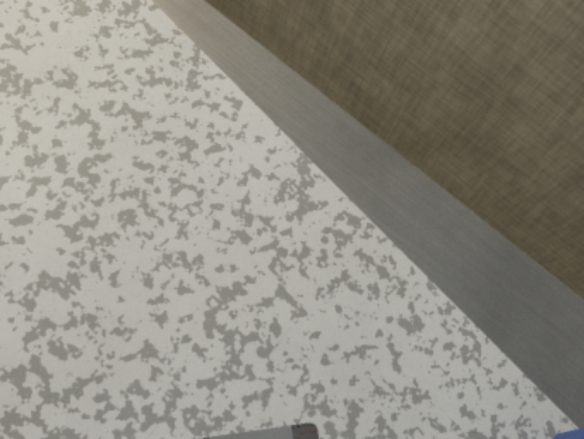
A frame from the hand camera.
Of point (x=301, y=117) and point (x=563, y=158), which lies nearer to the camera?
Point (x=301, y=117)
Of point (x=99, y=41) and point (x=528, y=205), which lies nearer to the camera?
Point (x=99, y=41)
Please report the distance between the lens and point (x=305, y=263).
330 mm
